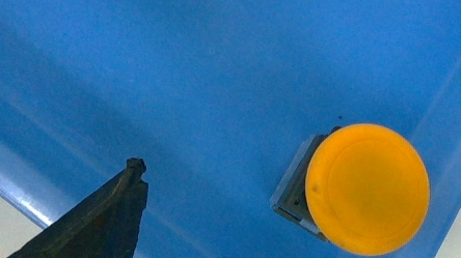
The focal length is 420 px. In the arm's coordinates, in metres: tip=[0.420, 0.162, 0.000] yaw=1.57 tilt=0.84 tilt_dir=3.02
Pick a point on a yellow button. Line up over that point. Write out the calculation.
Yellow button: at (367, 189)
Going straight down, the gripper lands at: (301, 188)
Offset right in the picture ≈ 0.018 m
Offset up in the picture ≈ 0.000 m
Picture right, in the arm's axes = (cos(yaw), sin(yaw)) = (cos(1.57), sin(1.57)) = (0.001, 1.000)
Picture up, in the arm's axes = (-sin(yaw), cos(yaw)) = (-1.000, 0.001)
Move = offset right × picture right + offset up × picture up = 0.018 × (0.001, 1.000) + 0.000 × (-1.000, 0.001) = (0.000, 0.018) m
Goal = tip + move = (0.420, 0.162) + (0.000, 0.018) = (0.420, 0.180) m
Distance to move = √(0.000² + 0.018²) = 0.018 m
Lined up before the move (within 0.02 m)? 0.018 < 0.02, so yes
